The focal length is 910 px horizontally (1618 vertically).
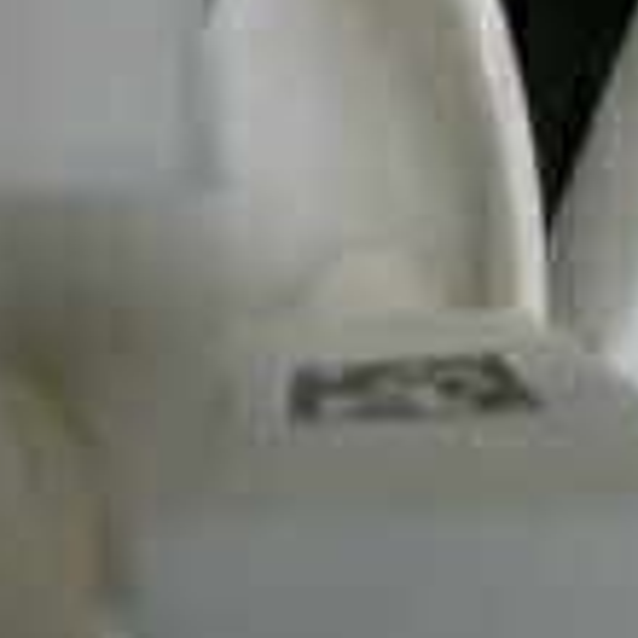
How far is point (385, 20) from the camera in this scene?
13.3 centimetres

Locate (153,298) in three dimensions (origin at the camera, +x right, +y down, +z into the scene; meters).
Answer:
(-0.025, -0.002, 0.142)

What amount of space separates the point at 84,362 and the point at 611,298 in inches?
3.11

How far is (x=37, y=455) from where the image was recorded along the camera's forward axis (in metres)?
0.143

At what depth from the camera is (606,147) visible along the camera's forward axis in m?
0.132

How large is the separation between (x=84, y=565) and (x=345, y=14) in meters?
0.064

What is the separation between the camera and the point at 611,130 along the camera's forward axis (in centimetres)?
13.2

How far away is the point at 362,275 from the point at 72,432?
0.048 m

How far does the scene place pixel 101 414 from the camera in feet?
0.477

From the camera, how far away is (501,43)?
4.89 inches

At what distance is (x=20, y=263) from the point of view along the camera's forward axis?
14.1 centimetres

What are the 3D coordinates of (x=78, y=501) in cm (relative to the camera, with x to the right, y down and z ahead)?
(-3.8, 1.6, 14.7)

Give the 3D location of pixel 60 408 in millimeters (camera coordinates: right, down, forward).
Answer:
(-40, 8, 146)

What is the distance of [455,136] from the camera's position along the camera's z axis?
0.443 ft

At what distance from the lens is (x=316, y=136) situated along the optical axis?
0.138m

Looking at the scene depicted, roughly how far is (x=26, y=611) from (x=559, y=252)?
3.26 inches

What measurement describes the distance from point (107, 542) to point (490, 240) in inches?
2.62

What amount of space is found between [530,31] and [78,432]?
0.079 m
